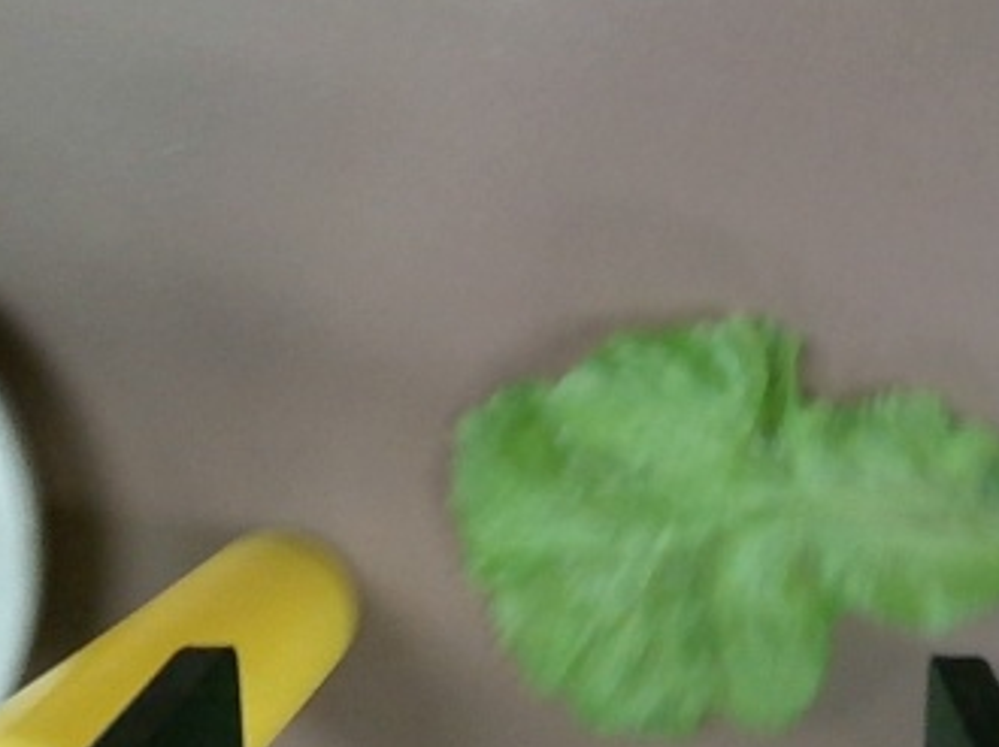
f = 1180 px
Prompt: For alignment with the leaf, is a left correction of the hand required? True or false?
Response: false

Prompt: Suppose you drive the end effector forward by 29 cm. Would you still come up short of the leaf? True or false?
Response: false

